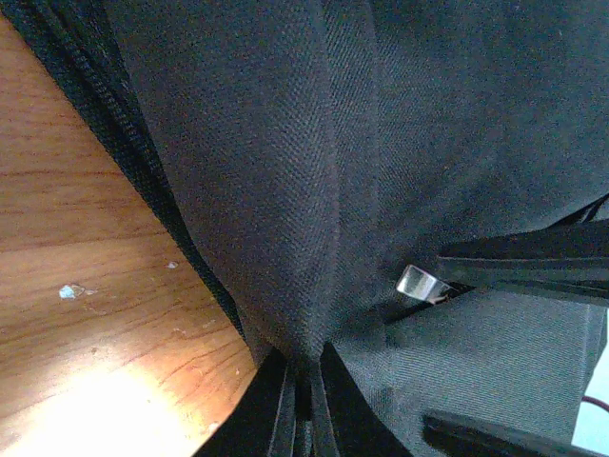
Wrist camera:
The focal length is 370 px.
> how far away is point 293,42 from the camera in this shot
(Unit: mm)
63 mm.
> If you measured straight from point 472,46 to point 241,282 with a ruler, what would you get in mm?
123 mm.
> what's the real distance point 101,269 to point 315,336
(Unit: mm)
70 mm.
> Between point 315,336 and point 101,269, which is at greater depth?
Point 101,269.
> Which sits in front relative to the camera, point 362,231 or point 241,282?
Point 241,282.
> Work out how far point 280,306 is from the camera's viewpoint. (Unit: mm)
70 mm.
